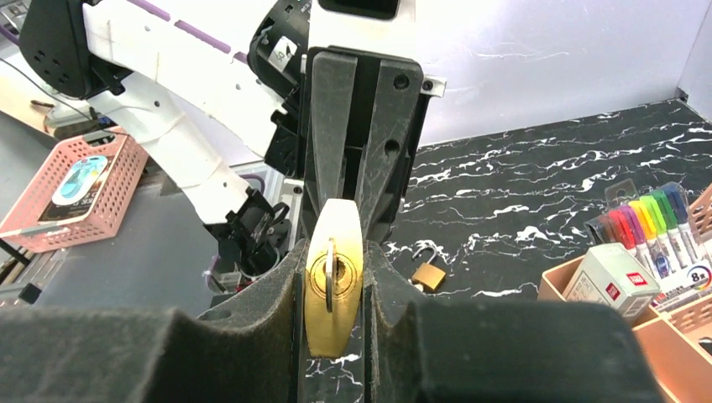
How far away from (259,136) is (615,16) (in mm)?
654

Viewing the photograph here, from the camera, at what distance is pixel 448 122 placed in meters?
0.750

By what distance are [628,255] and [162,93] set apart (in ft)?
1.654

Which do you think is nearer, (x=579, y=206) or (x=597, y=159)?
(x=579, y=206)

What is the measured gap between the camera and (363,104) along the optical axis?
0.192 metres

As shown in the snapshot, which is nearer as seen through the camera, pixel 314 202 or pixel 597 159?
pixel 314 202

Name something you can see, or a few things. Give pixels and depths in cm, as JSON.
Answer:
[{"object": "key", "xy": [330, 281], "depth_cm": 10.5}, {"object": "padlock", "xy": [333, 323], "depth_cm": 10.6}]

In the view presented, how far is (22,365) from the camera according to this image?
3.0cm

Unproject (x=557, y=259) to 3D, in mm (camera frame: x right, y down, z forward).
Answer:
(271, 72, 487)

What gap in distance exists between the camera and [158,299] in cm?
60.0

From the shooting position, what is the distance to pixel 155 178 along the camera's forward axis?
879 mm

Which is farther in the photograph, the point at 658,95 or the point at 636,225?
the point at 658,95

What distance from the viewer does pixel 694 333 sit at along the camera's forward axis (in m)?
0.380

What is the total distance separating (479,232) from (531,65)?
35.3 cm

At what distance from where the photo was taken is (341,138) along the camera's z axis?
18.4cm

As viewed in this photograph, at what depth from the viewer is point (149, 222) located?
75.6 centimetres

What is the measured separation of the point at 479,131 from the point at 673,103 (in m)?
0.339

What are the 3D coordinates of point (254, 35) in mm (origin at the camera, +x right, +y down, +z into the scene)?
(-72, -120, 257)
